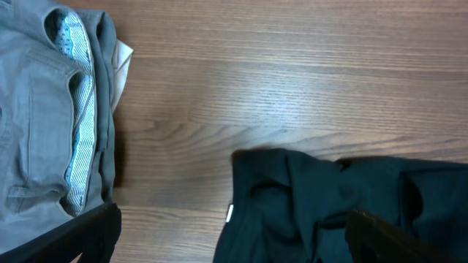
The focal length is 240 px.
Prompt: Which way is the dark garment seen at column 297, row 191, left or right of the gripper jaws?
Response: right

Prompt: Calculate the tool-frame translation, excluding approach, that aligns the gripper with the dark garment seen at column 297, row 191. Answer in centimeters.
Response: right: 7.7, then down: 11.9

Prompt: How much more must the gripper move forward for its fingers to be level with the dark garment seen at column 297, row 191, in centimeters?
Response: 15.6

